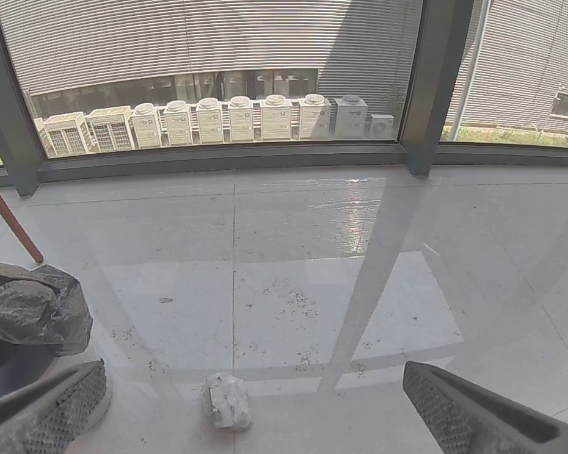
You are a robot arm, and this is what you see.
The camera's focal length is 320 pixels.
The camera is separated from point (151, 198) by 94 centimeters.
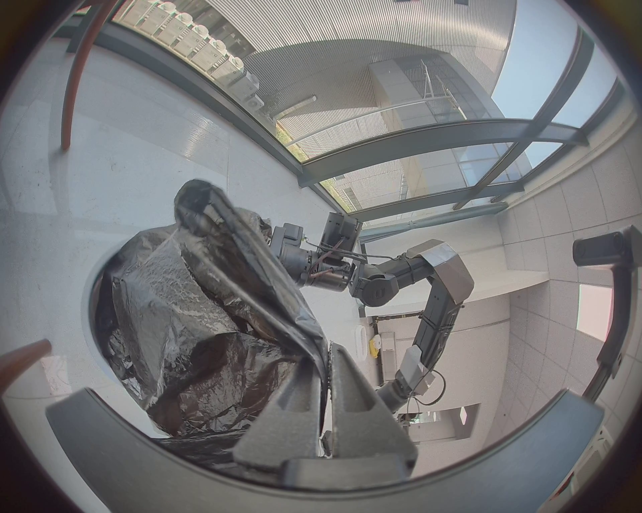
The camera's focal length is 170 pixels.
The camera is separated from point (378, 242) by 320 centimeters.
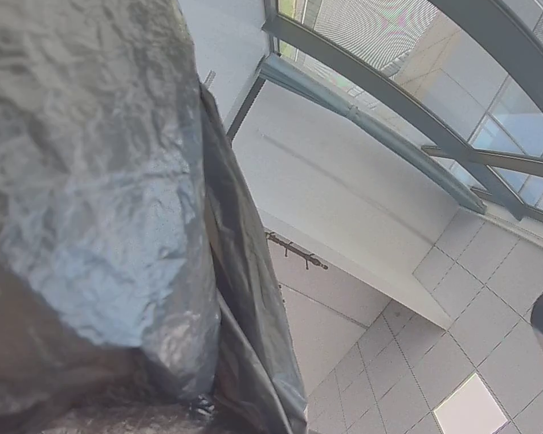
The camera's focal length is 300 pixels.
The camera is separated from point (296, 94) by 308 centimeters.
